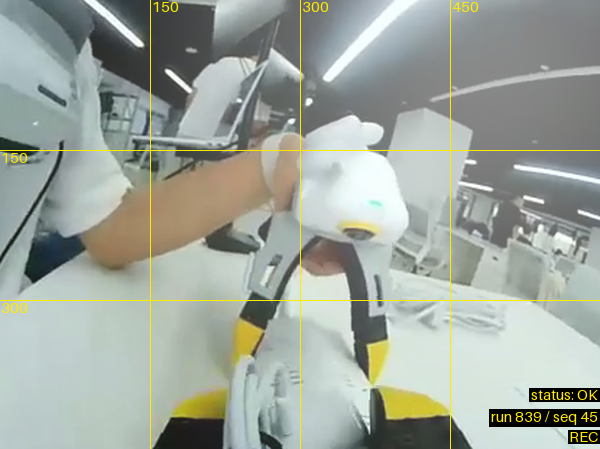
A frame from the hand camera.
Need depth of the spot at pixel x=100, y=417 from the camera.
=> 0.13 metres
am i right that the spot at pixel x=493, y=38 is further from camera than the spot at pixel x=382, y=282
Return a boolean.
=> True
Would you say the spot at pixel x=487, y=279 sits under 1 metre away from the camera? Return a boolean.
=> False
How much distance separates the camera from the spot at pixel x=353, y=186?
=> 0.19 metres
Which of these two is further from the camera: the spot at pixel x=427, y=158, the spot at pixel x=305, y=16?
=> The spot at pixel x=427, y=158
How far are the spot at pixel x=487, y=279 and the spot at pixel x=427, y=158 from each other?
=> 2.66 metres
